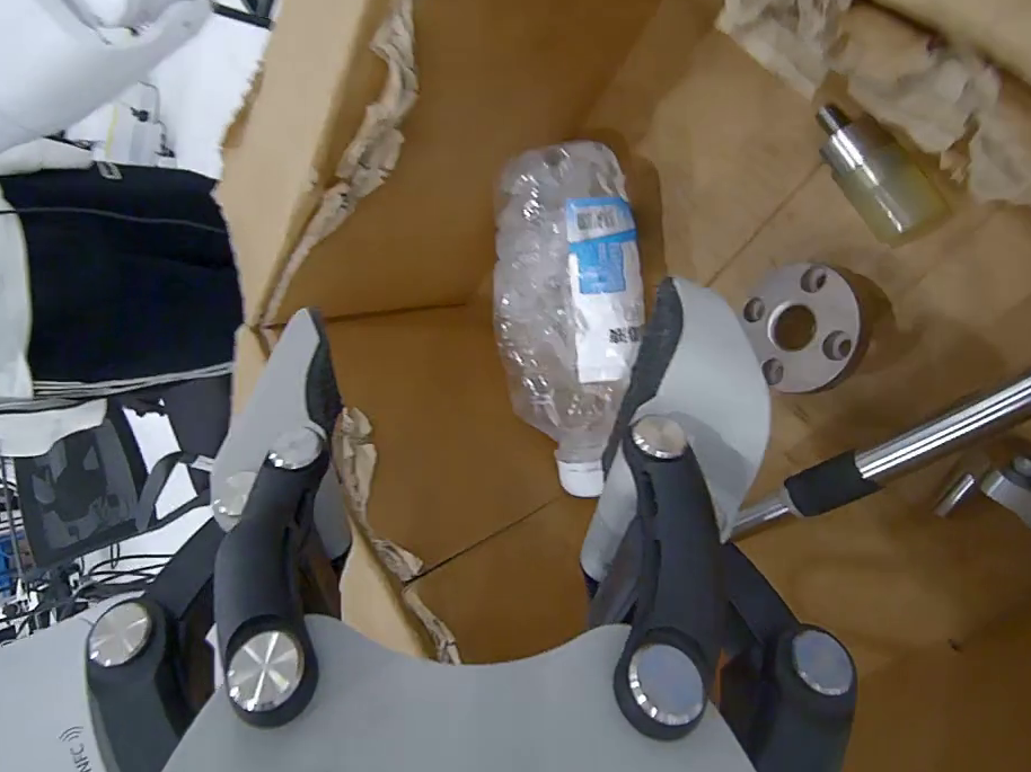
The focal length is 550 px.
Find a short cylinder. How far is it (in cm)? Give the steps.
Position in the image: (881, 175)
Opposite edges: (822, 106), (924, 232)
Apparent size = sqrt((924 - 822)^2 + (232 - 106)^2) = 162 px
Physical size ≈ 6.4 cm
Distance = focal length * physical size / apparent size = 550 * 6.4 / 162 = 21.7 cm
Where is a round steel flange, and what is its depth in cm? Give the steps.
Position in the image: (803, 325)
Opposite edges: (782, 267), (833, 386)
Apparent size = sqrt((833 - 782)^2 + (386 - 267)^2) = 129 px
Physical size ≈ 4.9 cm
Distance = focal length * physical size / apparent size = 550 * 4.9 / 129 = 20.9 cm
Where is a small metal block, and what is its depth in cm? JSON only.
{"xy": [1027, 497], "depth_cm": 16.9}
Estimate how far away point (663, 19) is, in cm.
26.7
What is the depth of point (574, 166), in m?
0.25
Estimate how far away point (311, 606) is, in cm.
7.6
